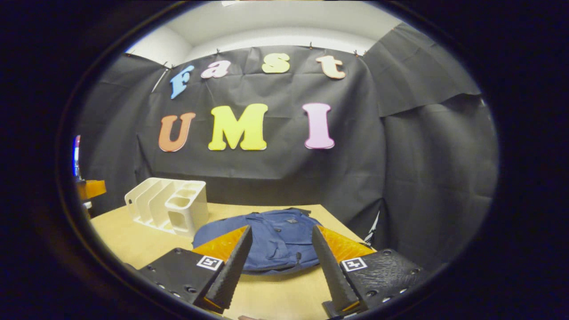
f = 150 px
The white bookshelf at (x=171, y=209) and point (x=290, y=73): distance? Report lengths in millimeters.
1049
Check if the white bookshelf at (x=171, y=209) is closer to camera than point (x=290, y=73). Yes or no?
yes
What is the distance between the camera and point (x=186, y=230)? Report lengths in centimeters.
38.4
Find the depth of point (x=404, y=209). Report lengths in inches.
21.4
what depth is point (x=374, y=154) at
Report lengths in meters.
0.722
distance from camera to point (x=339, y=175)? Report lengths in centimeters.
79.7
